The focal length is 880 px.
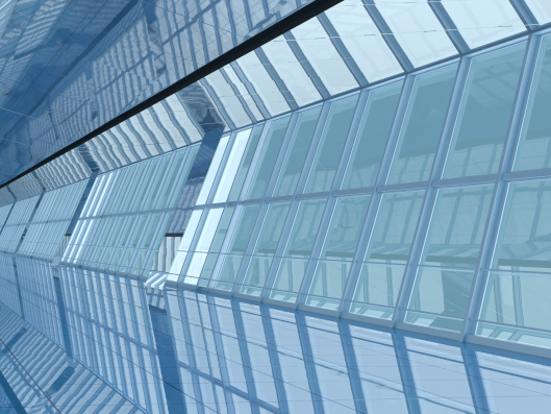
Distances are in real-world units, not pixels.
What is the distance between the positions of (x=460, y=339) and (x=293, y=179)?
1101 inches

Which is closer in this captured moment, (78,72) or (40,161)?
(78,72)

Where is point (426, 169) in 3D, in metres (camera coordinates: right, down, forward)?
(6.78, -1.66, 40.40)

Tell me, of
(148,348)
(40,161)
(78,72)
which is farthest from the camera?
(40,161)

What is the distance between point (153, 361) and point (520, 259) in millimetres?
35309

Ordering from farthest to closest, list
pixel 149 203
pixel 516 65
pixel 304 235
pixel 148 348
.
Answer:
pixel 149 203
pixel 516 65
pixel 304 235
pixel 148 348

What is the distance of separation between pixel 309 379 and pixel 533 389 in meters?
1.96

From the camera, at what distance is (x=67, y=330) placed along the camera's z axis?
12003 mm

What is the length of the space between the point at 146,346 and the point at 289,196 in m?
10.8

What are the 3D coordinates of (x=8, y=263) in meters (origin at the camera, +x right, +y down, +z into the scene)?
(-12.15, 2.29, 43.40)

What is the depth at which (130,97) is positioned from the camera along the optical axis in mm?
16495

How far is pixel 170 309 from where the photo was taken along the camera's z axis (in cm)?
1674

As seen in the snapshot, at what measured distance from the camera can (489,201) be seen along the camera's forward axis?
41.7 meters

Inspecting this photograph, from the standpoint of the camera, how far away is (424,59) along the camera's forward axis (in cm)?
1524

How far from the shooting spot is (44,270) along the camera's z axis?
1382 inches

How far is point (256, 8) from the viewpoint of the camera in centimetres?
978

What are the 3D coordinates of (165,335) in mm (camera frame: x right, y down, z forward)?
(-1346, 1490, 11862)

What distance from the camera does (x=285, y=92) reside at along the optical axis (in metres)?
17.8

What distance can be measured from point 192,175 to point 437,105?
19.5 meters

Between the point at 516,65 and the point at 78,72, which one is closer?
the point at 78,72

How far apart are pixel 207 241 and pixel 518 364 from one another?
49.0 ft

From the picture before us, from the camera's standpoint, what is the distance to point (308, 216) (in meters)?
39.1

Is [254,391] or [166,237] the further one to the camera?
[166,237]
